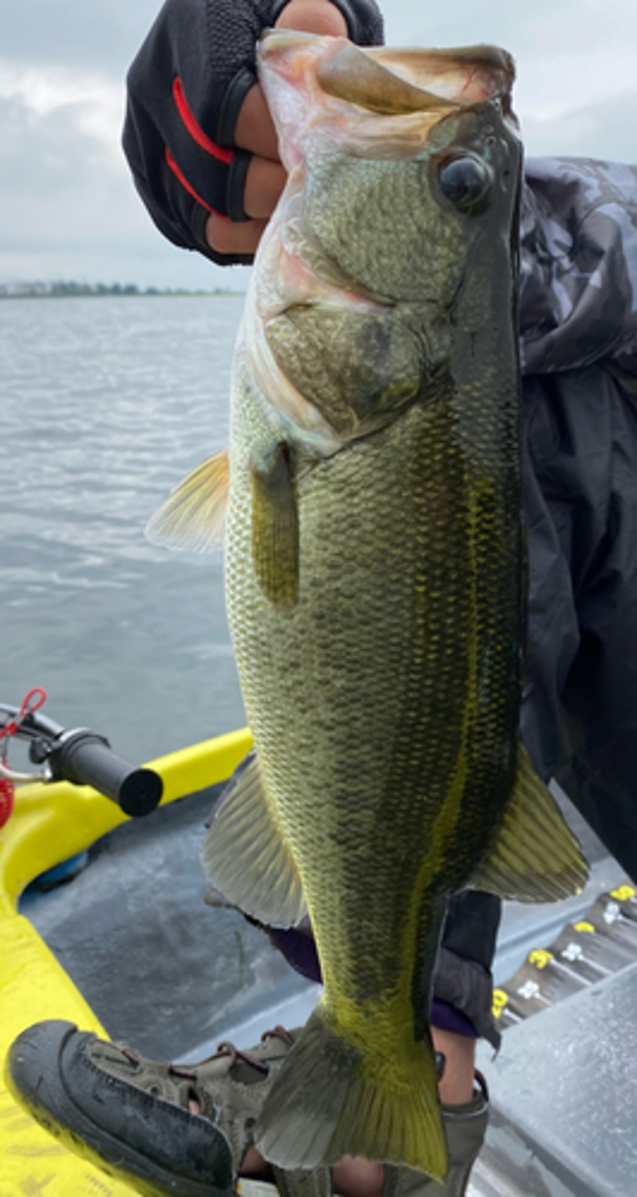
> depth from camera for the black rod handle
The black rod handle has a depth from the camera of 74.9 cm.
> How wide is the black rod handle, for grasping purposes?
The width across the black rod handle works out to 2.4 cm.
